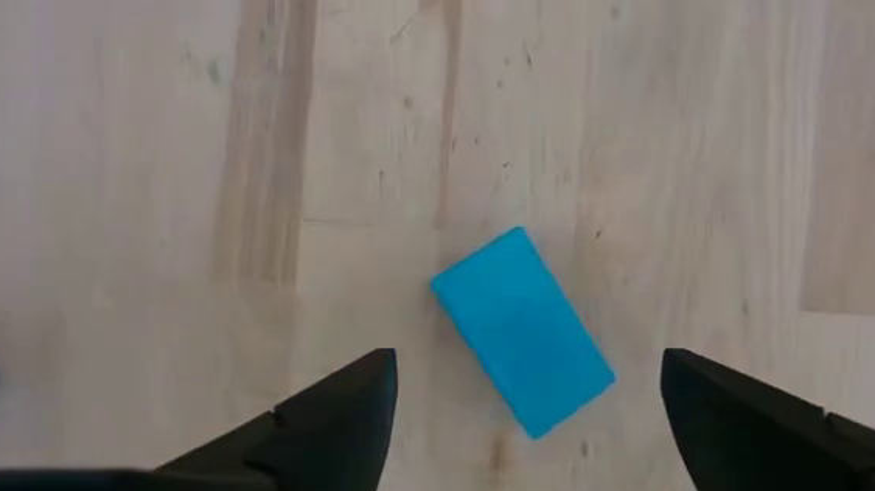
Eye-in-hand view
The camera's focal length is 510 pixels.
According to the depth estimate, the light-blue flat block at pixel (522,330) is 16.2cm from the camera.
